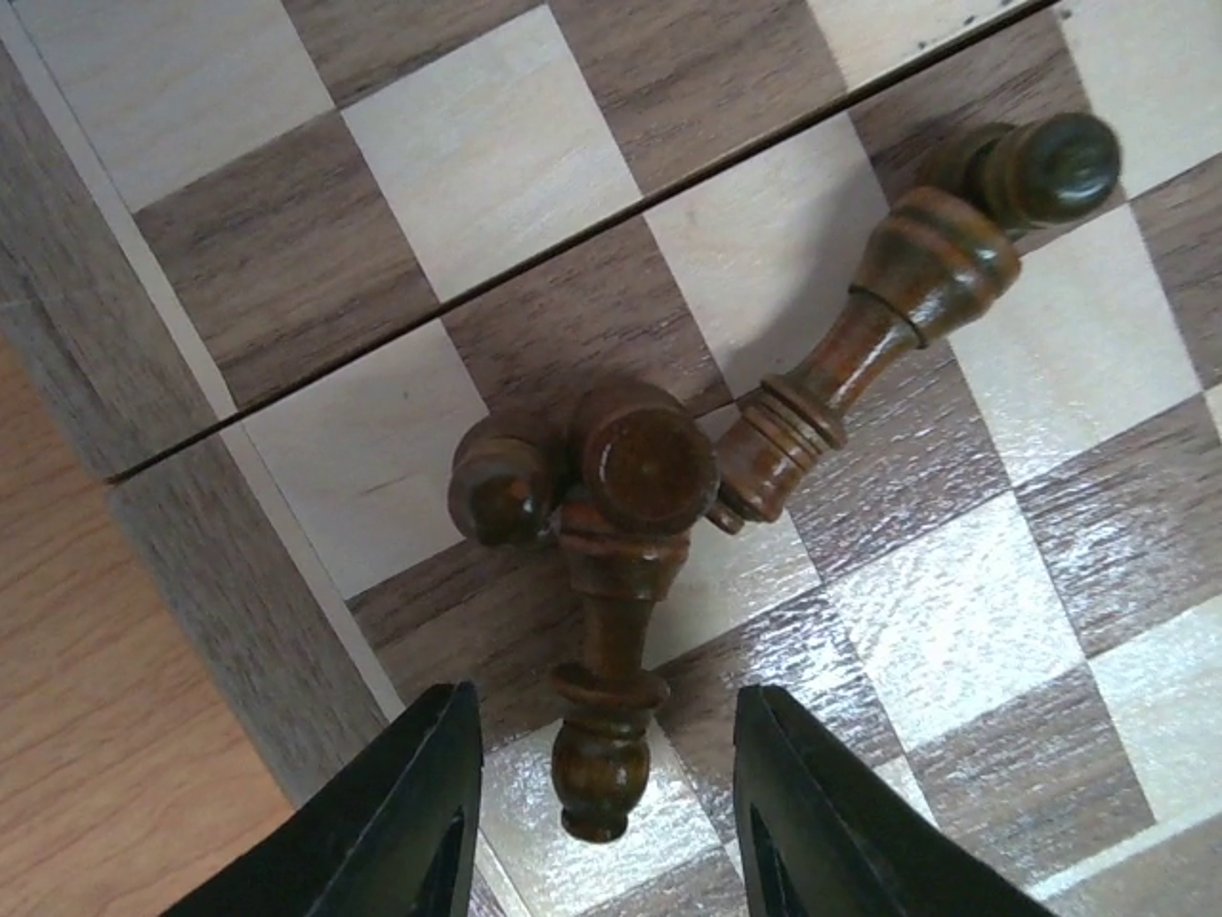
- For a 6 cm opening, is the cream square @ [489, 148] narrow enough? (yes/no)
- Yes
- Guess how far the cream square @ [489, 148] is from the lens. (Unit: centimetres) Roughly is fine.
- 10 cm
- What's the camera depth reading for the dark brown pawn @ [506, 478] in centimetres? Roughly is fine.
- 8 cm
